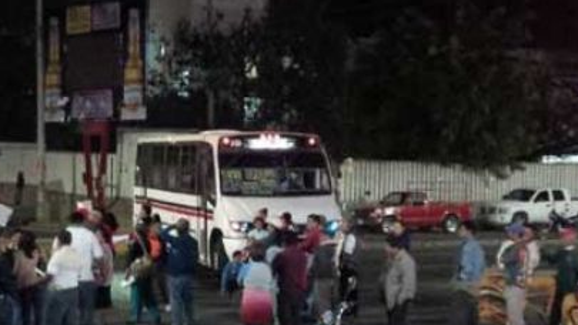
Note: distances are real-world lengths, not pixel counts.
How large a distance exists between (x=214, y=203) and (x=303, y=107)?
16.2 meters

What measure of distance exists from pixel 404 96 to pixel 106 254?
92.6 feet

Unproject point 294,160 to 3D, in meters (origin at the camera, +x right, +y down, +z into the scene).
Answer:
(0.11, -0.04, 21.19)

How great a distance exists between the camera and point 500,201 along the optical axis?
4079 centimetres

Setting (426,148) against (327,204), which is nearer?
(327,204)

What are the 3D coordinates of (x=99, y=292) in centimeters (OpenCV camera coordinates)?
(-245, 168, 1449)

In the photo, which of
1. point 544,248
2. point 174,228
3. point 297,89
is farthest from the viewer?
point 297,89

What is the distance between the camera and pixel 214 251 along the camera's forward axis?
21.0 m

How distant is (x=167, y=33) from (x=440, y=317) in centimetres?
2821

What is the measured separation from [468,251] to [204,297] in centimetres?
652

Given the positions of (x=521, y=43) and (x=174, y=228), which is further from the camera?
(x=521, y=43)

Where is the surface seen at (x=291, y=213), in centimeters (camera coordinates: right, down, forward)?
(5, 92, 2052)

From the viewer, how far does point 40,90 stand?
36019mm

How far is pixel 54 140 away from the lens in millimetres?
50030

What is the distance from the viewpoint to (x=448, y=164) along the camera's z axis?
4175 centimetres

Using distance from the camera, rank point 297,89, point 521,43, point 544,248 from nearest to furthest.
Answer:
point 544,248
point 297,89
point 521,43

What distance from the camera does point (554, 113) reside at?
5058cm

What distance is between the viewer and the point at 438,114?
40819mm

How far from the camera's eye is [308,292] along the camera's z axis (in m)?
15.2

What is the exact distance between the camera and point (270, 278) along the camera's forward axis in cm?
1216

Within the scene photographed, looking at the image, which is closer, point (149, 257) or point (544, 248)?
point (149, 257)

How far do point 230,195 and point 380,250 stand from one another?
32.1 feet

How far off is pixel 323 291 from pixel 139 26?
25726 millimetres
